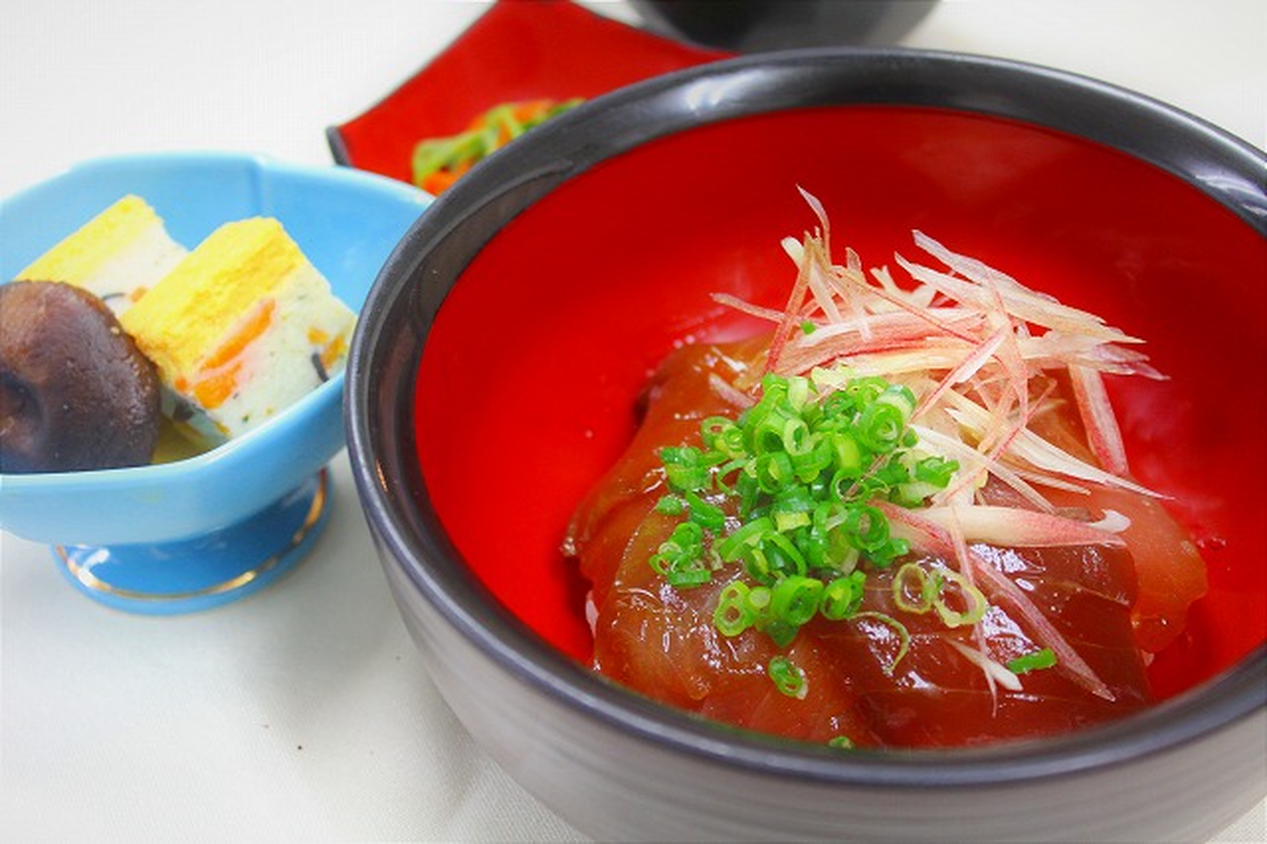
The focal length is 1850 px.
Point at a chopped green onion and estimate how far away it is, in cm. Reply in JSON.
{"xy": [802, 506], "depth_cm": 27.3}
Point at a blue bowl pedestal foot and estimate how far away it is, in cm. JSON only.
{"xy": [202, 559], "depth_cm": 33.1}
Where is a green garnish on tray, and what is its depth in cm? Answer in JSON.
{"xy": [480, 141], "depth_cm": 41.7}
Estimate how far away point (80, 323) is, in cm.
32.2
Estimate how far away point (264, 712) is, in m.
0.32
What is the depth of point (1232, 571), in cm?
30.4
